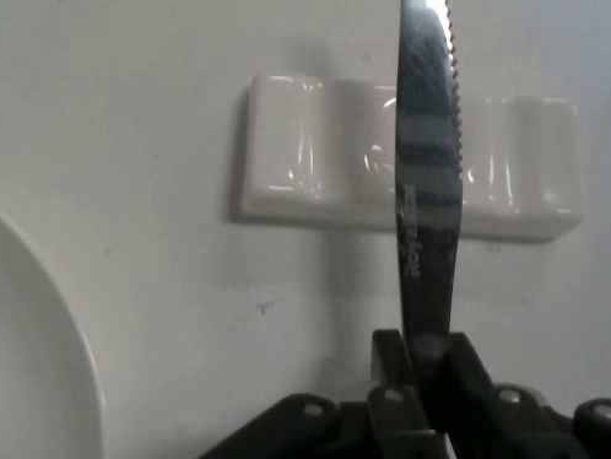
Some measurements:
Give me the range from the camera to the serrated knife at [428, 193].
16.7 centimeters
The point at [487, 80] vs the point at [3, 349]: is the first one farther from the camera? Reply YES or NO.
YES
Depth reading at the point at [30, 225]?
22.0 centimeters
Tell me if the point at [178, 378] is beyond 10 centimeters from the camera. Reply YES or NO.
YES
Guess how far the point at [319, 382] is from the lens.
22.5 centimeters
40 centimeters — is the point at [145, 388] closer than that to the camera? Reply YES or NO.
YES
